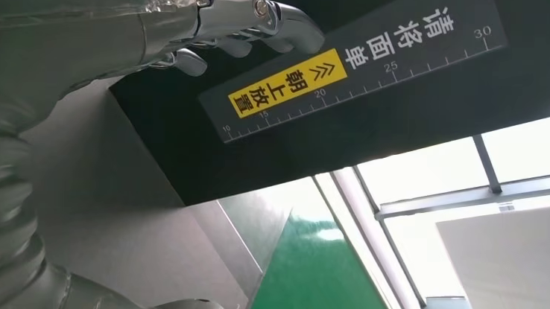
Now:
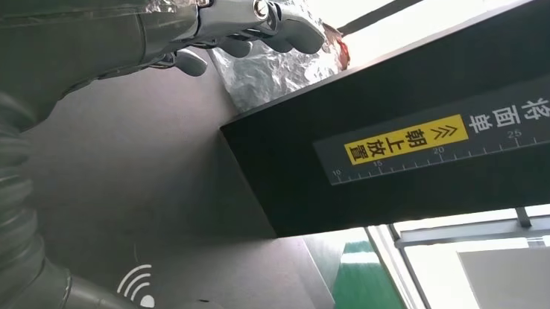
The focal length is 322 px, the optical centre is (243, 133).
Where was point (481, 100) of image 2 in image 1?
[355, 28]
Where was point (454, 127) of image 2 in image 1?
[331, 64]
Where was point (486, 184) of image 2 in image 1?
[371, 128]
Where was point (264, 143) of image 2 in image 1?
[154, 101]
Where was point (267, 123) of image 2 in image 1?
[153, 78]
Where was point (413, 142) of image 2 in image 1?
[294, 86]
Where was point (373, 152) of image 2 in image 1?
[257, 101]
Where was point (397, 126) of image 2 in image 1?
[276, 68]
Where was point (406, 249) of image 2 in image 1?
[386, 221]
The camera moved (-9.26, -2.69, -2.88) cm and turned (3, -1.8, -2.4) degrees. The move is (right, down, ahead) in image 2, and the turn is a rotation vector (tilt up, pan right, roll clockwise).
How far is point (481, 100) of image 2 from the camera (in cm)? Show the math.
In image 1: (355, 28)
Lens distortion: small
Corrected for the turn = (355, 28) rotated by (-3, 1.8, 2.4) degrees = (369, 50)
Disparity in x = 369 - 481 = -112 px
Pixels from centre = 369 - 243 = 126 px
Depth = (focal length * move right - pixels from centre * move ahead) / disparity = (322 * (-9.26) - 126 * (-2.88)) / (-112) = (-2981.72 - (-362.88)) / (-112) = -2618.84 / (-112) = 23.4 cm
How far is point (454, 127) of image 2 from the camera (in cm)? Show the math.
In image 1: (331, 64)
Lens distortion: small
Corrected for the turn = (331, 64) rotated by (-3, 1.8, 2.4) degrees = (344, 85)
Disparity in x = 344 - 454 = -110 px
Pixels from centre = 344 - 243 = 101 px
Depth = (focal length * move right - pixels from centre * move ahead) / disparity = (322 * (-9.26) - 101 * (-2.88)) / (-110) = (-2981.72 - (-290.88)) / (-110) = -2690.84 / (-110) = 24.5 cm
